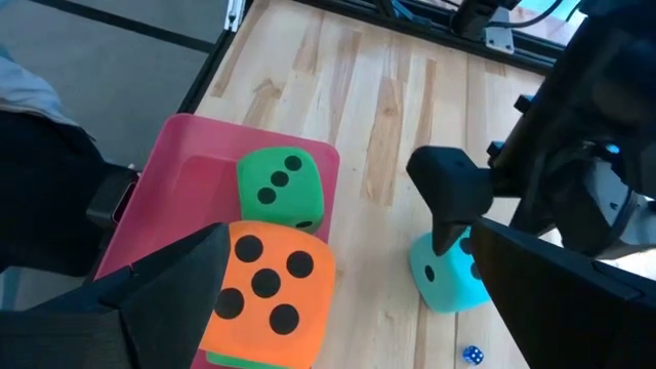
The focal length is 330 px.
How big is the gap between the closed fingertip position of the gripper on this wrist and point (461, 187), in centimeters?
13.4

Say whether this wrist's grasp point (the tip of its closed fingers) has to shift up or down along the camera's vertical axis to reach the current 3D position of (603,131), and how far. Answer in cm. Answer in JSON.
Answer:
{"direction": "up", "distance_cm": 4.9}

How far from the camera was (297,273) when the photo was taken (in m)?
0.203

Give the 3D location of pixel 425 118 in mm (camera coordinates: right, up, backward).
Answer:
(146, 95, -491)

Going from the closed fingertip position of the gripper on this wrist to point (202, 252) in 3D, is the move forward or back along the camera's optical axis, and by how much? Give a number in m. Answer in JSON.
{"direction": "back", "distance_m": 0.022}

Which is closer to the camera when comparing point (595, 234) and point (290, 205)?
point (595, 234)

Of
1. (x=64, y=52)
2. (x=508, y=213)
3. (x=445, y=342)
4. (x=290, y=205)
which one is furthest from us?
(x=64, y=52)

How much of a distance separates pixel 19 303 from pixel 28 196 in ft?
2.463

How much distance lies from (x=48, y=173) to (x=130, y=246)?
30.1 centimetres

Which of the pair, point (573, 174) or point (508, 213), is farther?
point (508, 213)

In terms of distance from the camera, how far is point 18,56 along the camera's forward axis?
133.6 centimetres

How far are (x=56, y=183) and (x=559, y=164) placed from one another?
24.34 inches

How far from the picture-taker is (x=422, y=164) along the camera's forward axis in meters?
0.238

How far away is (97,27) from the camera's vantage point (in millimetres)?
1478

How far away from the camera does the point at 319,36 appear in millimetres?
531

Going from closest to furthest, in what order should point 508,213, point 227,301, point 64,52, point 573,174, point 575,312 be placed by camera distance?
point 575,312 < point 227,301 < point 573,174 < point 508,213 < point 64,52

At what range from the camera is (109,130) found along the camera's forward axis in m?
1.258

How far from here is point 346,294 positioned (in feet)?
1.183

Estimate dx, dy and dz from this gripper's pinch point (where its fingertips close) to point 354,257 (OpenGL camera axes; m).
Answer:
(0.021, -0.066, -0.271)

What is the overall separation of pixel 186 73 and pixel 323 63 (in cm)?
115.1

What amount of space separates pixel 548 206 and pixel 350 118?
28.8cm

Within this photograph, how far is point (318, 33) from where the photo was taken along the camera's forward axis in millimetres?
535

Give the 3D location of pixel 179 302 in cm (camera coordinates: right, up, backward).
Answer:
(-3.4, -2.8, -7.7)

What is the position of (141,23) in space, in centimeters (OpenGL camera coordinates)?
(-85.2, 74.0, -153.2)

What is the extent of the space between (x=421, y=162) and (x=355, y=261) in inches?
6.99

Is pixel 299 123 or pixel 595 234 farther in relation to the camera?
pixel 299 123

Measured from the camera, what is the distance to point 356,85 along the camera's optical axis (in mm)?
497
